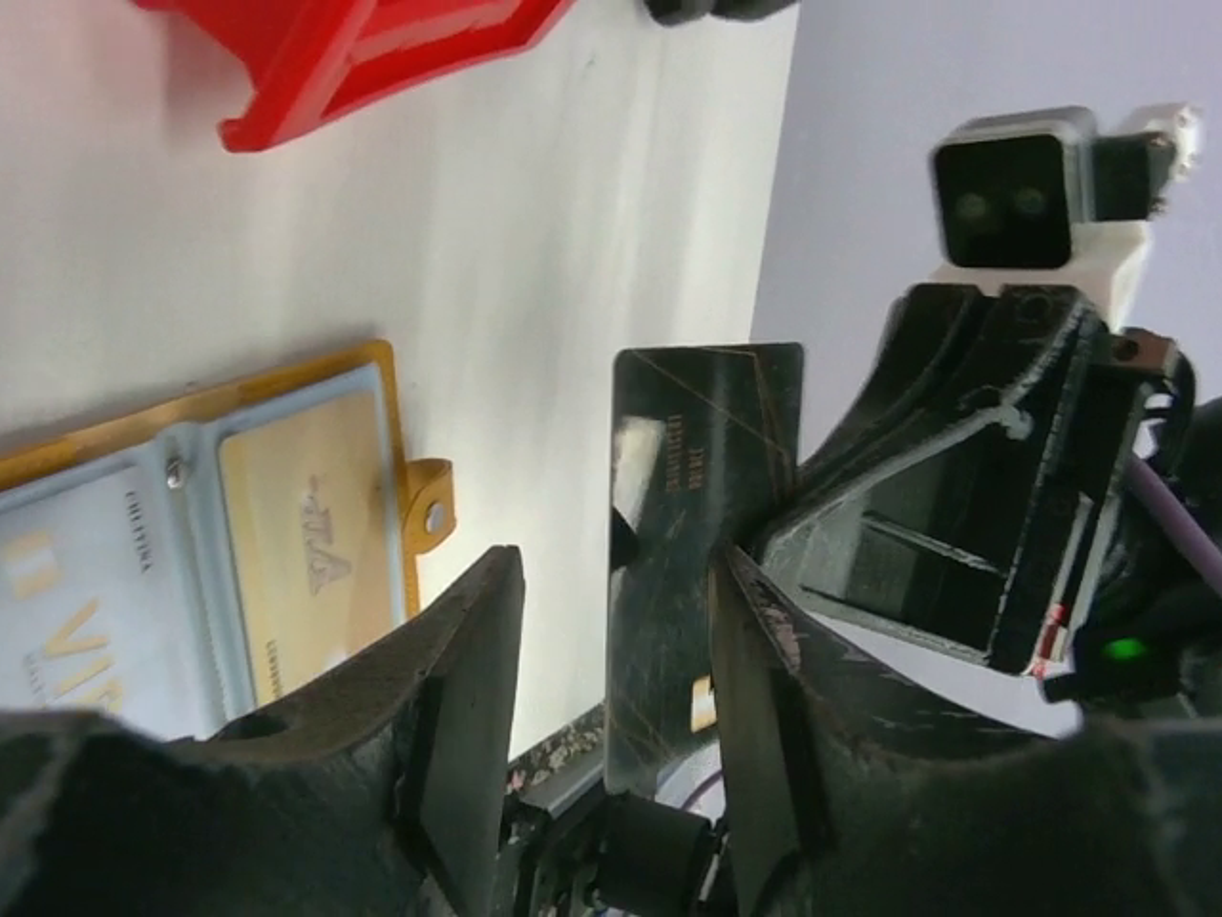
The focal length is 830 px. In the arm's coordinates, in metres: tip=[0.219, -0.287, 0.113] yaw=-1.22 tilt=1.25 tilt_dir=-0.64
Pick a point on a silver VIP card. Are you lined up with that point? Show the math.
Silver VIP card: pixel (12, 606)
Where the gripper would land, going straight down: (613, 564)
Error right in the image ≈ -0.044 m
Error up in the image ≈ -0.005 m
Image right, in the arm's axes = (cos(yaw), sin(yaw)) = (cos(-1.22), sin(-1.22)) = (0.344, -0.939)
Image up, in the arm's axes = (-sin(yaw), cos(yaw)) = (0.939, 0.344)
Move = error right * image right + error up * image up = -0.044 * (0.344, -0.939) + (-0.005) * (0.939, 0.344) = (-0.020, 0.040) m
Target = tip + move = (0.219, -0.287) + (-0.020, 0.040) = (0.199, -0.247) m
Length of the move = sqrt((-0.020)^2 + 0.040^2) = 0.045 m
Lined up (within 0.02 m)? 0.045 >= 0.02, so no
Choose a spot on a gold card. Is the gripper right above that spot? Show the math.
Gold card: pixel (304, 469)
Where the gripper would land, going straight down: (613, 564)
Error right in the image ≈ 0.029 m (measured parallel to the ground, though from here the point appears left of the landing spot)
Error up in the image ≈ -0.003 m
Image right, in the arm's axes = (cos(yaw), sin(yaw)) = (cos(-1.22), sin(-1.22)) = (0.344, -0.939)
Image up, in the arm's axes = (-sin(yaw), cos(yaw)) = (0.939, 0.344)
Move = error right * image right + error up * image up = 0.029 * (0.344, -0.939) + (-0.003) * (0.939, 0.344) = (0.007, -0.028) m
Target = tip + move = (0.219, -0.287) + (0.007, -0.028) = (0.226, -0.315) m
Length of the move = sqrt(0.007^2 + (-0.028)^2) = 0.029 m
Lined up (within 0.02 m)? 0.029 >= 0.02, so no
